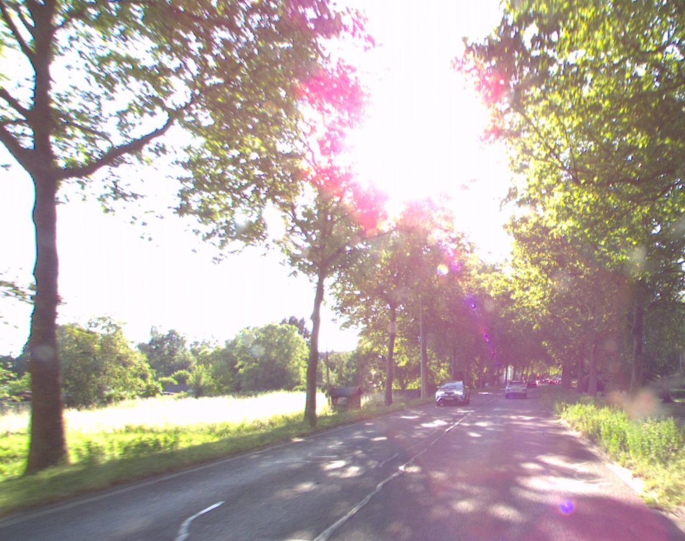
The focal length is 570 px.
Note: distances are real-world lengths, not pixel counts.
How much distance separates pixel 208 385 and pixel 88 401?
18.3m

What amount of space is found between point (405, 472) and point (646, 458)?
13.0 ft

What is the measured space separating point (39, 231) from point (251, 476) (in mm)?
5485

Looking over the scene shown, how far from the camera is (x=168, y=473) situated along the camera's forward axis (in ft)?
33.4

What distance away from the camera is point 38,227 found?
11.7 metres

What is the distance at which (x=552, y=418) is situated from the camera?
20.8 meters

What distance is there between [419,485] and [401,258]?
80.8 ft

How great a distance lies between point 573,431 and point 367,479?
952cm

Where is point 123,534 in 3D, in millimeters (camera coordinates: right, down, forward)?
(-2142, 2658, 6251)

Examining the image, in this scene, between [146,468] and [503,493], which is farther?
[146,468]

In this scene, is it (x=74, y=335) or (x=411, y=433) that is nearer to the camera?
(x=411, y=433)

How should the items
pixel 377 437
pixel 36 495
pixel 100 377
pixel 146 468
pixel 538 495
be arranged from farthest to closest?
pixel 100 377
pixel 377 437
pixel 146 468
pixel 36 495
pixel 538 495

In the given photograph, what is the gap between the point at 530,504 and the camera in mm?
6220

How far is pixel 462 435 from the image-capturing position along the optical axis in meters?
15.0

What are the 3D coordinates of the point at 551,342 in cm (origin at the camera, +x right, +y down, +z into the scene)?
(2216, 707, 5787)

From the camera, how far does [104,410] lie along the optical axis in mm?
67481

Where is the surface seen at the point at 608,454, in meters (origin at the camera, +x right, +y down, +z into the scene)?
(5.02, 3.39, 9.78)

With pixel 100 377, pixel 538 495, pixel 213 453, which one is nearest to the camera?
pixel 538 495

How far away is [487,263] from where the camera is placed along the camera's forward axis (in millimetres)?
77371

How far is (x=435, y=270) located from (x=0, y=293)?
21269 mm

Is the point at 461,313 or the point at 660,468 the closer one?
the point at 660,468

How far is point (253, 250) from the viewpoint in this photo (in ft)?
85.8

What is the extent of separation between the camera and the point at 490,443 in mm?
13119
